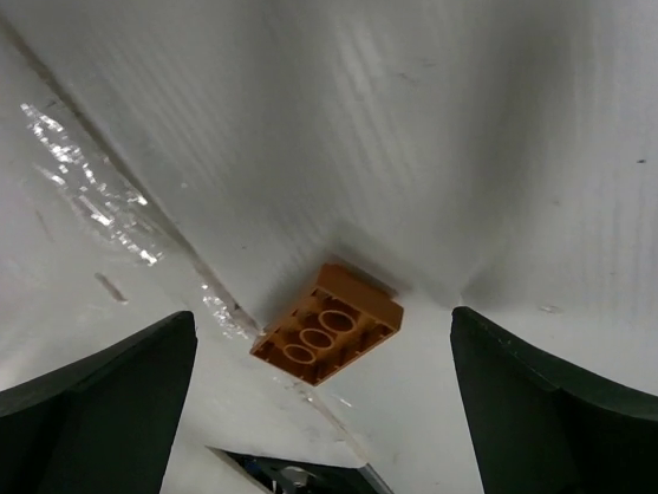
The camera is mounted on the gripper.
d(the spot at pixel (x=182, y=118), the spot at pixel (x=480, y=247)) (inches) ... 3.5
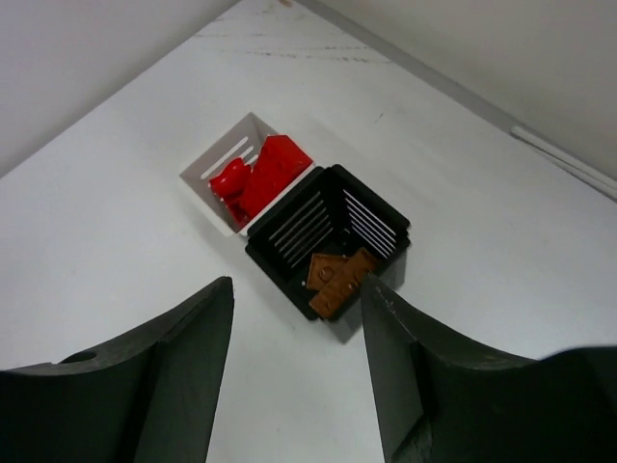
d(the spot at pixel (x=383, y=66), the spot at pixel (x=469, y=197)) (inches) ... 7.4
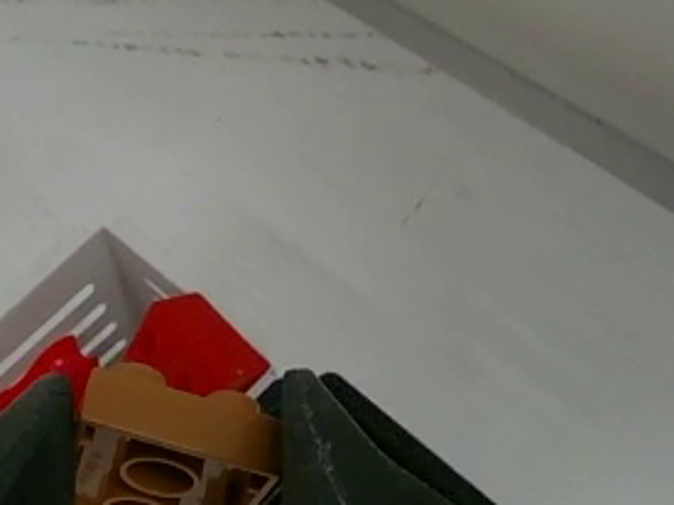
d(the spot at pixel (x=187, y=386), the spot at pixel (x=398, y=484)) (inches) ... 6.3
